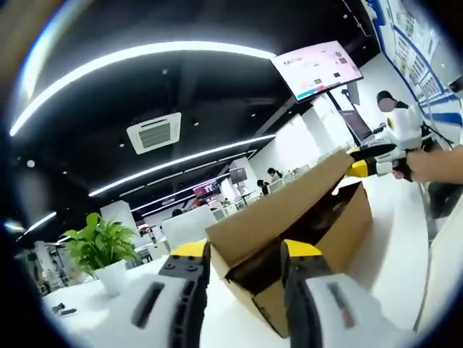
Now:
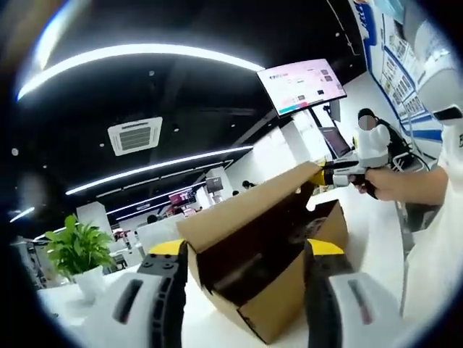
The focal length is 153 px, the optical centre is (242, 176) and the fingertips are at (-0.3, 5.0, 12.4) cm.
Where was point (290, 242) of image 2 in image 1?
[313, 228]
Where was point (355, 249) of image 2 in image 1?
[379, 235]
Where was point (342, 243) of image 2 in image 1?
[365, 229]
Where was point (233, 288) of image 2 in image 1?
[252, 275]
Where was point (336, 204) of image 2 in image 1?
[359, 186]
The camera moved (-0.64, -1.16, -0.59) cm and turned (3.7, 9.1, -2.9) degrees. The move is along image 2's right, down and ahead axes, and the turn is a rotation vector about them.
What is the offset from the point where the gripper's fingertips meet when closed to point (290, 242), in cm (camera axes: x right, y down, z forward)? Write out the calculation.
In image 1: (313, 228)
Lens distortion: too large to triangulate
Depth ≈ 27.7 cm
Right of the camera ≈ 9.6 cm
Down from the camera ≈ 13.3 cm
Offset = (right, down, depth) - fingertips = (9.6, 13.3, 27.7) - (-0.3, 5.0, 12.4) = (9.9, 8.3, 15.3) cm
Between the fingers? no
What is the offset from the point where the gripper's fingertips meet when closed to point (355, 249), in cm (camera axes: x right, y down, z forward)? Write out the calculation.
In image 1: (379, 235)
Lens distortion: too large to triangulate
Depth ≈ 20.9 cm
Right of the camera ≈ 21.8 cm
Down from the camera ≈ 14.2 cm
Offset = (right, down, depth) - fingertips = (21.8, 14.2, 20.9) - (-0.3, 5.0, 12.4) = (22.1, 9.2, 8.5) cm
Between the fingers? no
